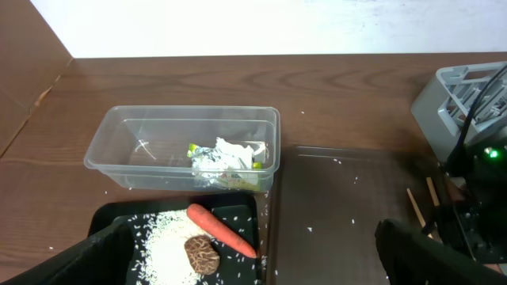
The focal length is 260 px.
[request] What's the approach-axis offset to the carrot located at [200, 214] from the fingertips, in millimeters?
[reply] Around 256 mm to go.
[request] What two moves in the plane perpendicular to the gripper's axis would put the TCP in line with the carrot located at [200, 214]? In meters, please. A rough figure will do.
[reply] Aligning the claw with the carrot located at [200, 214] in the gripper frame takes 0.09 m to the left and 0.22 m down.
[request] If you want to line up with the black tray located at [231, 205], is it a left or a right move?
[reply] Pretty sure it's left.
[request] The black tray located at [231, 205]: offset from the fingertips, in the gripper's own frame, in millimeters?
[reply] It's 42 mm to the left, 228 mm down and 290 mm forward.
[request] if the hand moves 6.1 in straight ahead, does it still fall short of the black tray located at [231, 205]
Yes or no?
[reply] yes
